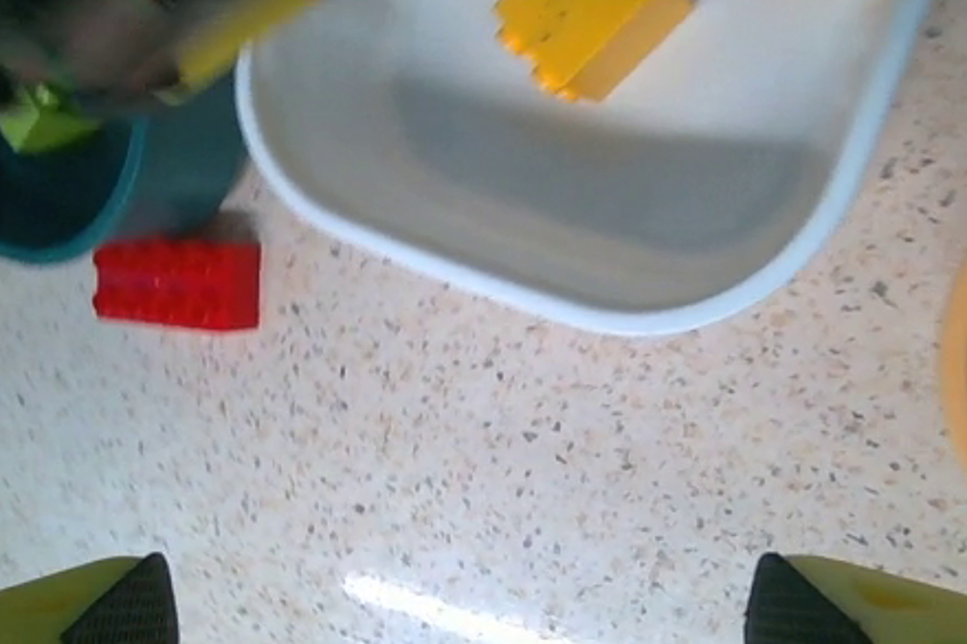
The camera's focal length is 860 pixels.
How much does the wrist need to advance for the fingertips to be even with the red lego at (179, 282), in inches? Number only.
8.2
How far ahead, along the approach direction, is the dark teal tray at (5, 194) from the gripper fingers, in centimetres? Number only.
26.3
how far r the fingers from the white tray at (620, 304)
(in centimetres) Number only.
11.4
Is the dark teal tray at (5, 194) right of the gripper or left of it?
left
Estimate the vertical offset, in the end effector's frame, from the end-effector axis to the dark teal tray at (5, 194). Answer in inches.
down 2.1
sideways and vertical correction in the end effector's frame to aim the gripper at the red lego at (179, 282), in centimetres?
left 9.9, down 6.6
